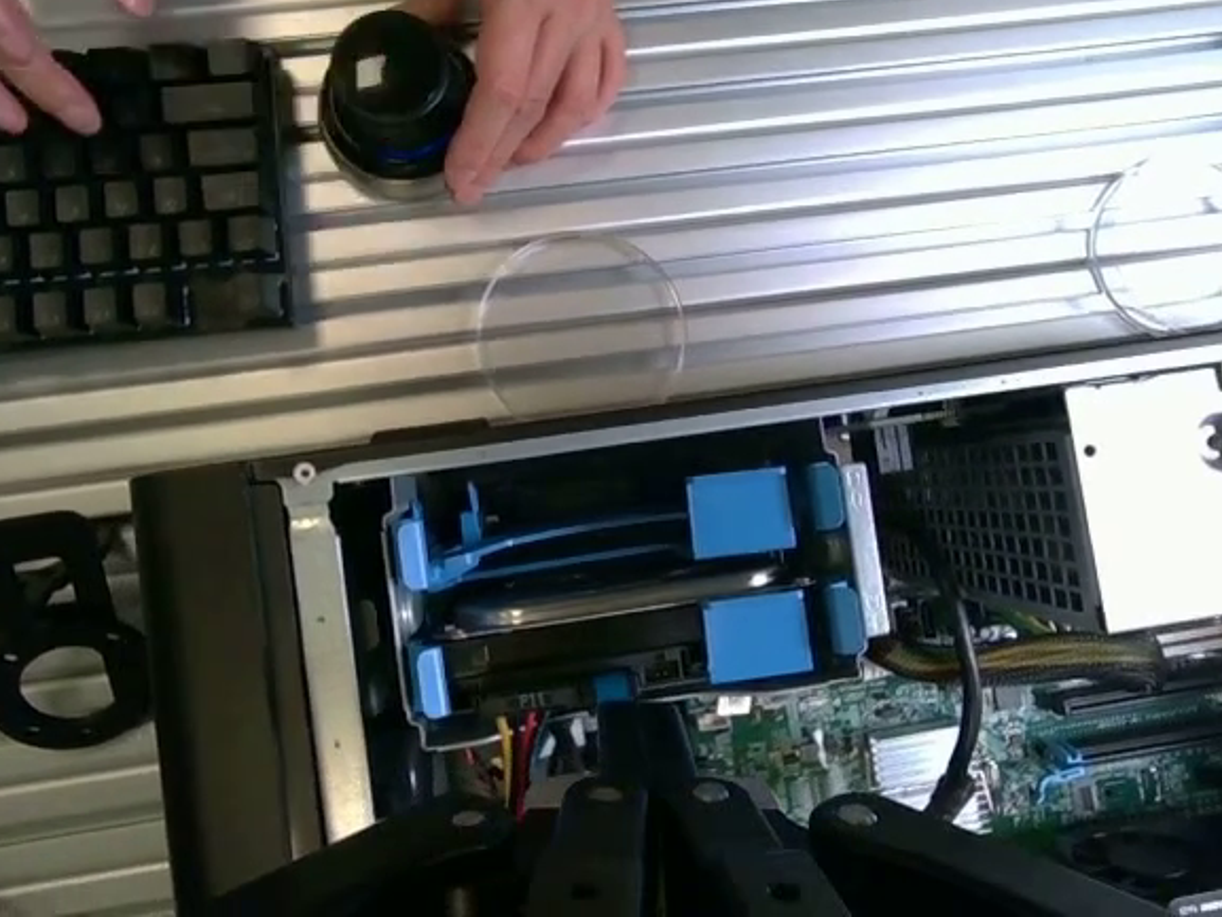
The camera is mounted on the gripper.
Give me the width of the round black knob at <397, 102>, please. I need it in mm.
56 millimeters, roughly.
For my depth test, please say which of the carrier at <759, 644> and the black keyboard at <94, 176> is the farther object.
Farther: the black keyboard
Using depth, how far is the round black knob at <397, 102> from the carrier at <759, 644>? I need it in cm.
25.0 centimeters or so.
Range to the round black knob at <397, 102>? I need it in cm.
About 33.1 centimeters from the camera.
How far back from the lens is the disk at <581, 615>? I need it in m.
0.213 meters or so.
